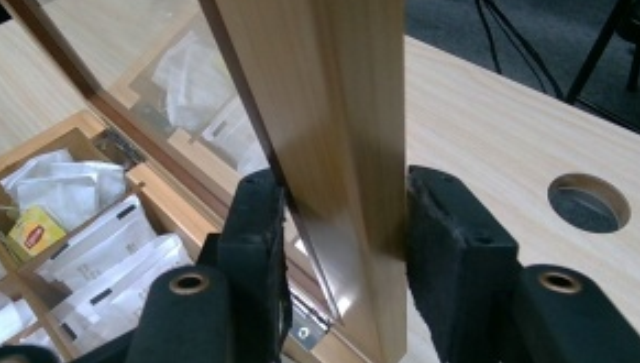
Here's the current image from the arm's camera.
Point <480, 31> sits 153 centimetres from the camera.
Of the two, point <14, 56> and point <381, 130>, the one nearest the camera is point <381, 130>.
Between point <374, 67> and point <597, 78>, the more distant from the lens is point <597, 78>.
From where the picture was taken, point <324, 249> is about 11 centimetres away.
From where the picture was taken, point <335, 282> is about 13 centimetres away.
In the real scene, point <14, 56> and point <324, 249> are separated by 47 centimetres, point to point.
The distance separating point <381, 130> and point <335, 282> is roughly 7 centimetres.
